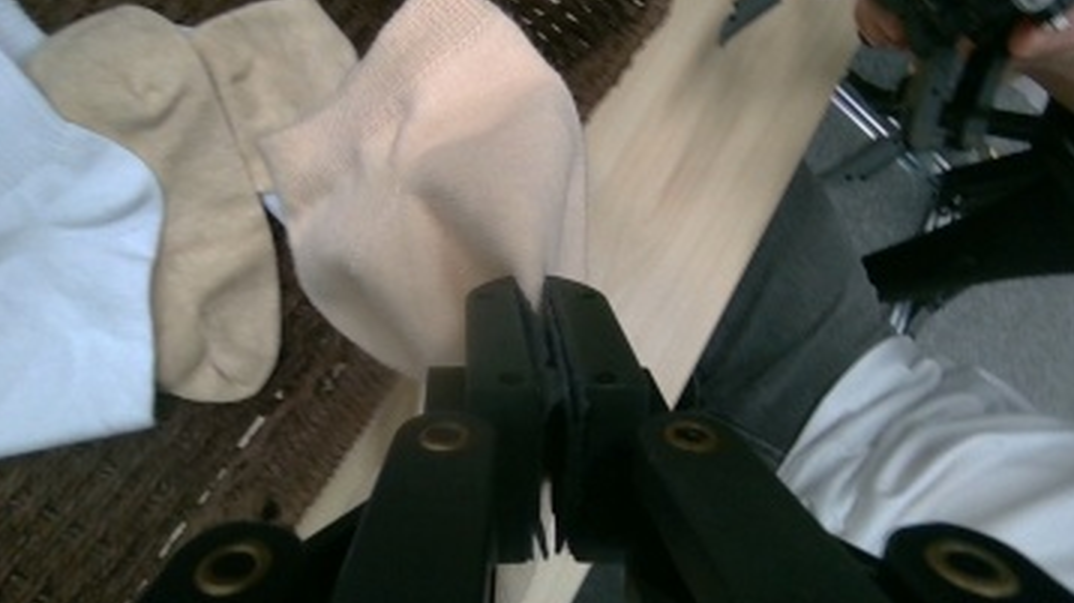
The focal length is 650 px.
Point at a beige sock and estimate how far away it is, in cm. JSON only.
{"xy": [115, 70], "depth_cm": 25.0}
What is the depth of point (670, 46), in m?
0.39
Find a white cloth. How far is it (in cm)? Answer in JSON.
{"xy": [925, 448], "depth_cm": 40.6}
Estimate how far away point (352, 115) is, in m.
0.15
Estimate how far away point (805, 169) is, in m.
0.50
